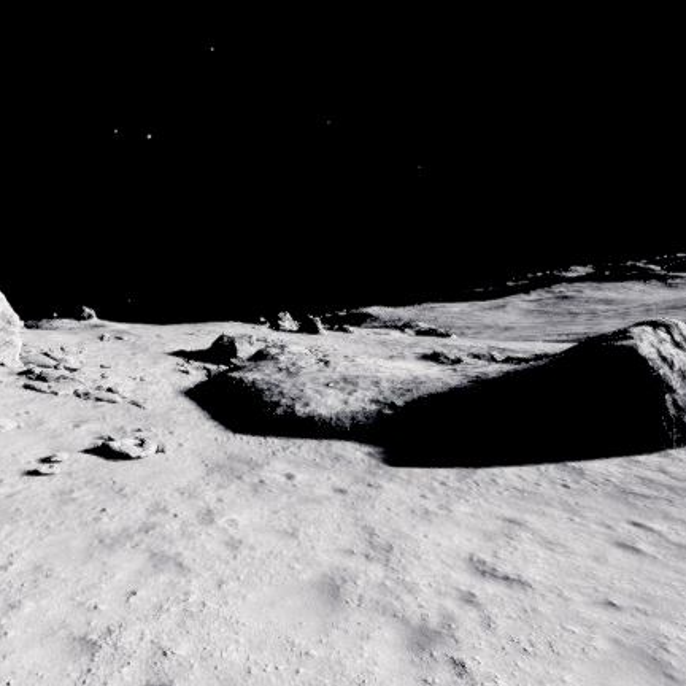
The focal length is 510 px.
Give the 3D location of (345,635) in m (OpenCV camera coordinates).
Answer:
(0.06, 3.59, 6.32)

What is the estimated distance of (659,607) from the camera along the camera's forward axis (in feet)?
23.1

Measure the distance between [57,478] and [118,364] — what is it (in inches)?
631

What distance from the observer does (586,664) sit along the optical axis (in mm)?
5691

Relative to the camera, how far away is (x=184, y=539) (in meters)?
9.34

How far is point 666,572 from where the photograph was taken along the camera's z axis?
825 centimetres

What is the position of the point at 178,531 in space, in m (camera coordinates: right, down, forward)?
(-2.98, 3.48, 9.72)

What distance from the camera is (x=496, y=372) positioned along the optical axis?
887 inches

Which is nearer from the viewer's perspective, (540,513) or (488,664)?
(488,664)

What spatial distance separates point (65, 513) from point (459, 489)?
9.06 meters

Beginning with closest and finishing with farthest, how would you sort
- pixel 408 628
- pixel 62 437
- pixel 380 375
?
1. pixel 408 628
2. pixel 62 437
3. pixel 380 375

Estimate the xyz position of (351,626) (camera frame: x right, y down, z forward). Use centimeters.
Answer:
(14, 360, 654)

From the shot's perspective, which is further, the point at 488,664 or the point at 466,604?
the point at 466,604

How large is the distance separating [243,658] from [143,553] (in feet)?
11.6

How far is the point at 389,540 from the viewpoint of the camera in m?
9.57

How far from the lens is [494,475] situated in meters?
15.4

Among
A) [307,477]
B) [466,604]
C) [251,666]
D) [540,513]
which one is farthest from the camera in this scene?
[307,477]

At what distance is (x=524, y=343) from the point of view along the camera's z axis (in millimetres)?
63594

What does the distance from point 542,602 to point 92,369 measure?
23.6 m

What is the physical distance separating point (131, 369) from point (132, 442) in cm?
1272

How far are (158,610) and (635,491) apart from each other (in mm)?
12630

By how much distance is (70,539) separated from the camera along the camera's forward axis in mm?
9164

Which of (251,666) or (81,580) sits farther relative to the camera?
(81,580)
